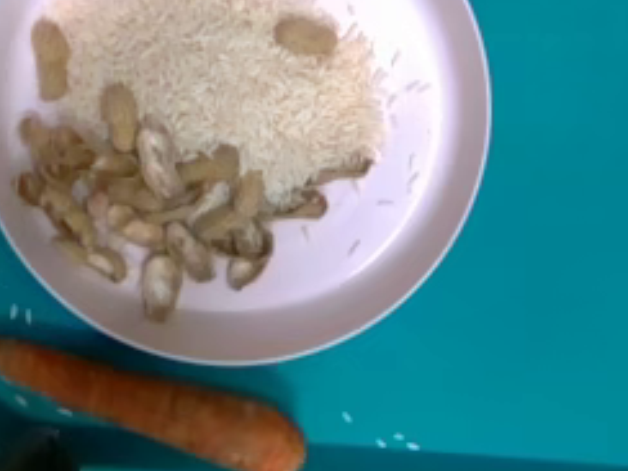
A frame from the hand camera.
[request] Estimate how far from the lens the point at <310, 160> is. Tell me briefly.
[reply] 12.4 in or so.
[request] How far off is the point at <227, 145> from whoever took this picture? Tell me briefly.
[reply] The point at <227, 145> sits about 12.0 in away.
[request] Guess how far the point at <508, 240> is from the lens. Tell me briefly.
[reply] Depth: 13.4 in.
